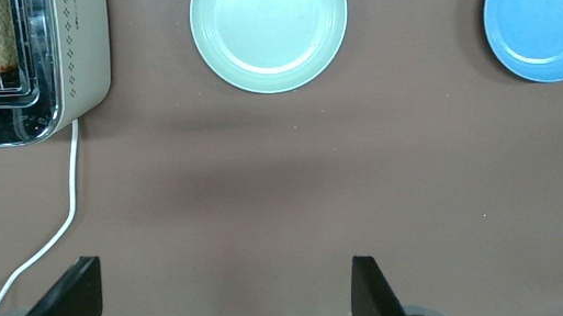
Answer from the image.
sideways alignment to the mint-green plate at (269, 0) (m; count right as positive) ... 0.029
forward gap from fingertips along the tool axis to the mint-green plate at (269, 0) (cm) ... 40.4
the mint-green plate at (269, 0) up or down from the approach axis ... up
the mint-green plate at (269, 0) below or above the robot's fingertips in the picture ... above
